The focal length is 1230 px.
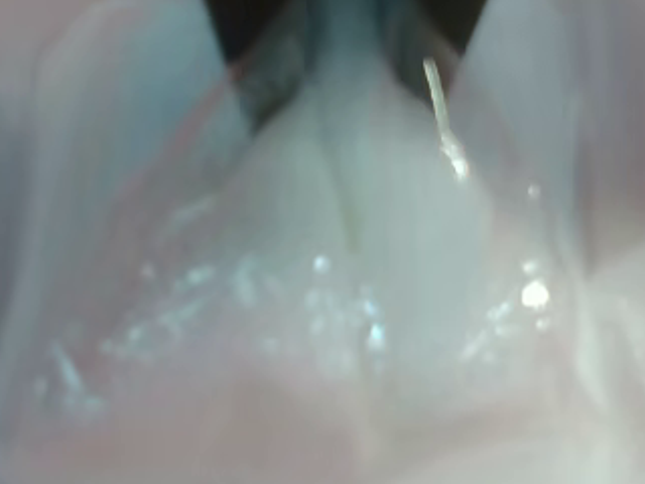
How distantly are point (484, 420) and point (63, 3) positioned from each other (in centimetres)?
5.6

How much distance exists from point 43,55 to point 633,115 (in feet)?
0.17

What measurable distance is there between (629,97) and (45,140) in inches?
1.97

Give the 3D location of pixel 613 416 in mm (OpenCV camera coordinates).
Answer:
(20, 12, 88)

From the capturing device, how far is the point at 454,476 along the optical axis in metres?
0.09

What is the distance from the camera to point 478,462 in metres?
0.09

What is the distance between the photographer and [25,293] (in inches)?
3.93

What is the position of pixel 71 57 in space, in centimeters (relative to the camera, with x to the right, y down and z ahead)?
(-2.3, -1.7, 11.0)

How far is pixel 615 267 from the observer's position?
3.71 inches

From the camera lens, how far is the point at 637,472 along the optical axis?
0.09 m

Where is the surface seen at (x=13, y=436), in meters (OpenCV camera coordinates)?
(-0.023, 0.015, 0.093)

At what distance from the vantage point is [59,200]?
0.10m

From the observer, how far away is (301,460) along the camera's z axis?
0.286 ft

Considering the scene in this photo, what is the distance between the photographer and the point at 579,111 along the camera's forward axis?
99 millimetres

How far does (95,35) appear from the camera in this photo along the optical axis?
110mm
